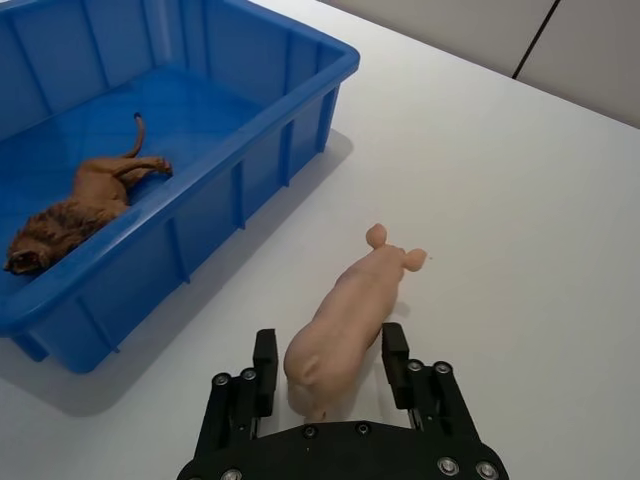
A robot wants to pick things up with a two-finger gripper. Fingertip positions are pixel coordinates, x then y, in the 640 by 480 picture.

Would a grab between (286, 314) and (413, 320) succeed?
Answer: Yes

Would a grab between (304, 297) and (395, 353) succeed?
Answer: Yes

